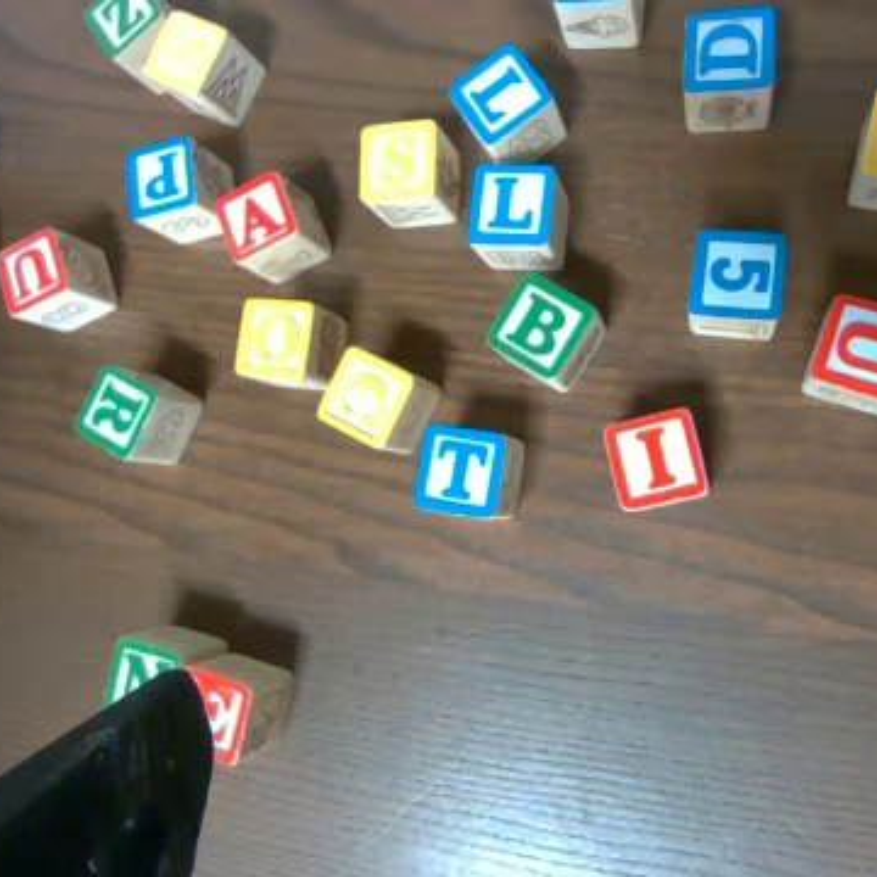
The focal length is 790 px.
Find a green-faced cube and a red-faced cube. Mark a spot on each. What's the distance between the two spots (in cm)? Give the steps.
Green-faced cube: pixel (544, 337), depth ≈ 27.5 cm
Red-faced cube: pixel (654, 442), depth ≈ 26.4 cm
Gap in the image plane ≈ 5.1 cm
Depth gap = 27.5 - 26.4 = 1.1 cm
Straight-line distance = sqrt(gap in the image plane^2 + depth gap^2) = sqrt(5.1^2 + 1.1^2) = 5.2 cm
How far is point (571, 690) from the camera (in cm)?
29.1
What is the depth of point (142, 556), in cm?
33.5
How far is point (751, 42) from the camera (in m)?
0.27
